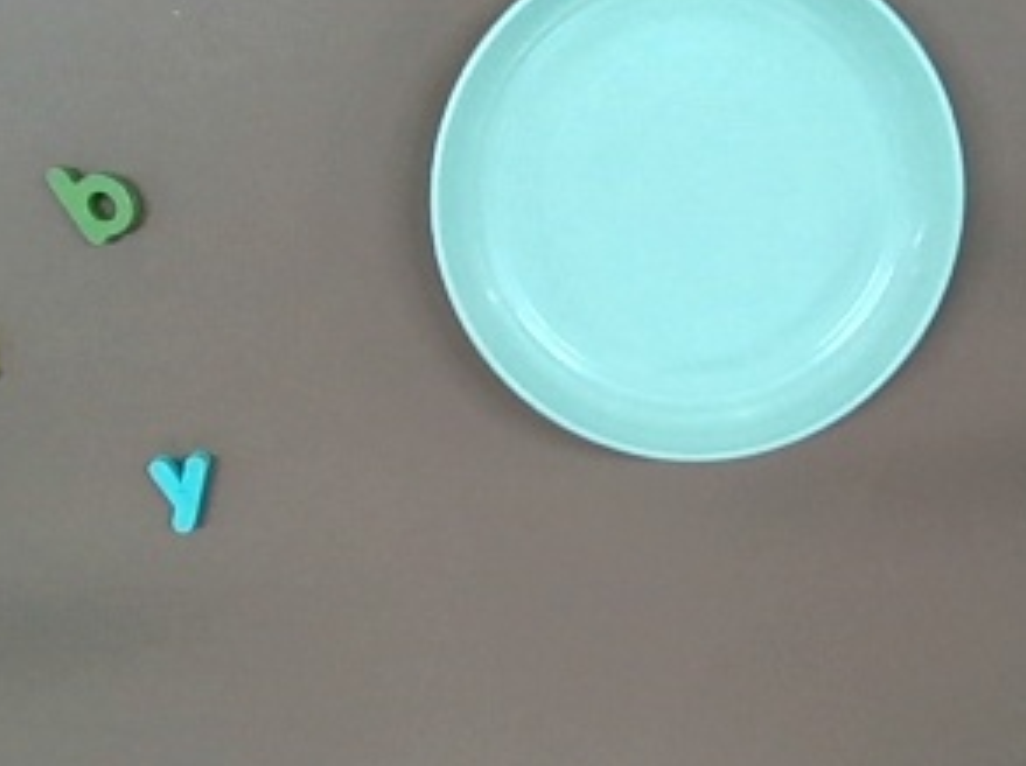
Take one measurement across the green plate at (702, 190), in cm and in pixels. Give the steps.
Real size ≈ 19.9 cm
Edges: (432, 195), (964, 195)
Size in pixels = 964 − 432 = 532 px
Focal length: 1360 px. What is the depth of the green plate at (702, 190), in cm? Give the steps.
Depth = focal length × real size / size in pixels = 1360 × 19.9 / 532 = 50.9 cm
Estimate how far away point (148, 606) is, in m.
0.58
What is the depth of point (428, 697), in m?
0.59
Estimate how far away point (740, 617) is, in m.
0.59
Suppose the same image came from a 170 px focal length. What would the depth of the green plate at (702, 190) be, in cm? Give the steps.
Depth = focal length × real size / size in pixels = 170 × 19.9 / 532 = 6.4 cm
